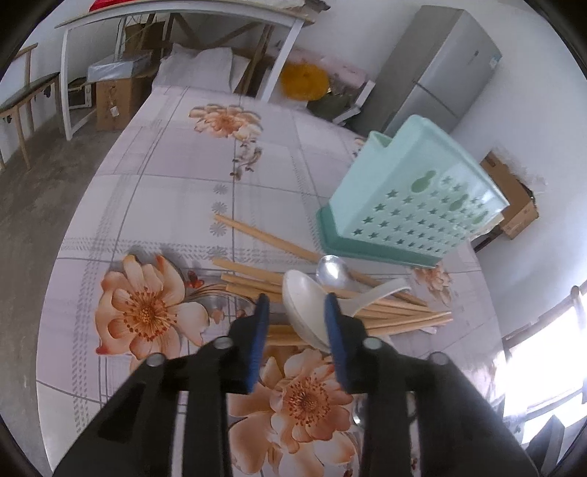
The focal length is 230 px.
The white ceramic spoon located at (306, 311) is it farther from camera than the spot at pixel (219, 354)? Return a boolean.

true

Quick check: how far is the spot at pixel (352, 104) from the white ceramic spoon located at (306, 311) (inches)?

Just about 80.1 in.

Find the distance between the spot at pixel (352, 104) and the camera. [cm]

Its depth is about 168.1 cm.

